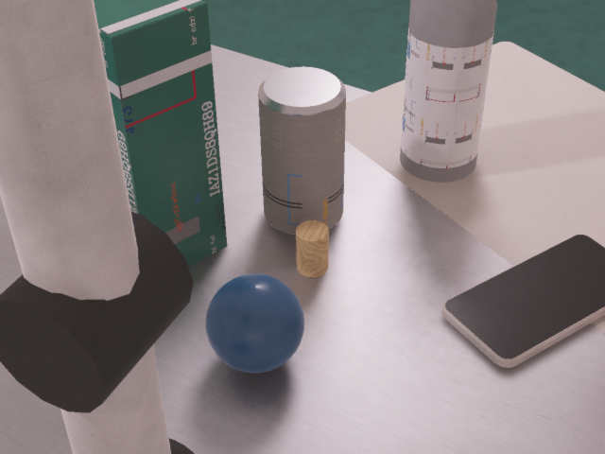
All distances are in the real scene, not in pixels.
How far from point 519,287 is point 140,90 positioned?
0.31m

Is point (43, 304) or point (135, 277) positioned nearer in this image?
point (43, 304)

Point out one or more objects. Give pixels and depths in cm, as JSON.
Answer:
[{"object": "phone", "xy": [533, 302], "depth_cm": 66.8}, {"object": "box", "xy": [166, 117], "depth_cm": 62.5}]

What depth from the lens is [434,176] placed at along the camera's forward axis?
0.79 m

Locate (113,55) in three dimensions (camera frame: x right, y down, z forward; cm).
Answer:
(-11.7, -10.7, 57.1)

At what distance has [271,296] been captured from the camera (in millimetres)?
596

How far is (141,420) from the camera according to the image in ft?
1.48

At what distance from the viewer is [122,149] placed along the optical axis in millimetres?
625

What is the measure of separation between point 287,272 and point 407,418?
6.42 inches

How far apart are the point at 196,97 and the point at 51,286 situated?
276 millimetres

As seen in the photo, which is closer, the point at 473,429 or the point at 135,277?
the point at 135,277

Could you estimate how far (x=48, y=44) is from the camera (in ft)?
1.04

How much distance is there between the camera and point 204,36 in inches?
24.10

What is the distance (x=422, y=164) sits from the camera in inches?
31.12

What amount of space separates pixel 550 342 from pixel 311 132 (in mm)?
227

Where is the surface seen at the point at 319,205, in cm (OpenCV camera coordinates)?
(1.3, -1.7, 72.1)

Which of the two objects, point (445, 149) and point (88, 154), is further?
point (445, 149)

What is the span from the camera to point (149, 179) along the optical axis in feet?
2.11
